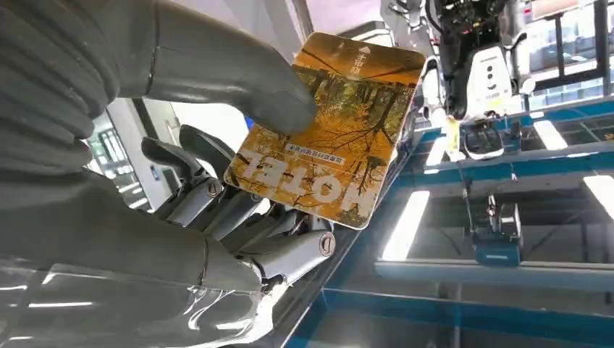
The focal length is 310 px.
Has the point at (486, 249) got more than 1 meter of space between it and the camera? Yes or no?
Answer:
Yes
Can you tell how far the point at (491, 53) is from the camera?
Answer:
Approx. 1.67 meters
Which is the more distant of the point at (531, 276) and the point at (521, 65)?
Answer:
The point at (531, 276)
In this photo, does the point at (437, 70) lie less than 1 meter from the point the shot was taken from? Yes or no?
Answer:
No
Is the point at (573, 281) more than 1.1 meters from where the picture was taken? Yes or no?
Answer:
Yes
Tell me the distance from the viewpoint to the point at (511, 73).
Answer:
Approx. 1.82 meters
